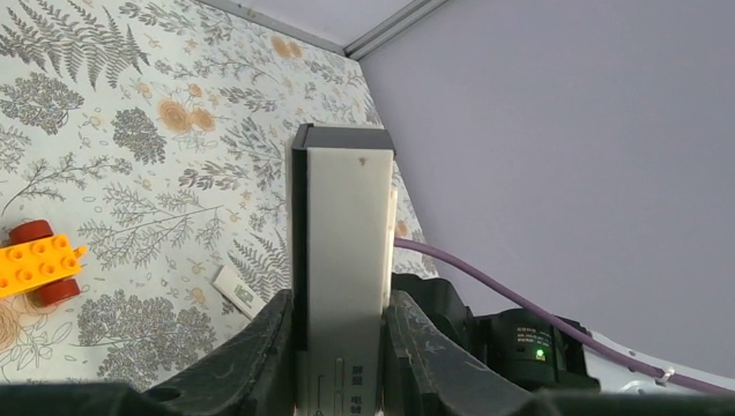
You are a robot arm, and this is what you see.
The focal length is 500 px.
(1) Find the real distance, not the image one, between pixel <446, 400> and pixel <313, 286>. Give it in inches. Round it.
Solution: 2 inches
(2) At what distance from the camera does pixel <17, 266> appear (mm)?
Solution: 332 millimetres
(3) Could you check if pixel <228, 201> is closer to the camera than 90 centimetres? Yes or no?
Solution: yes
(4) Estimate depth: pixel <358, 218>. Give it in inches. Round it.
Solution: 4 inches
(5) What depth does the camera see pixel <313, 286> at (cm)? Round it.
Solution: 11 centimetres
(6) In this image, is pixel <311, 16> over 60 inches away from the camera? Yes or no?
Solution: no
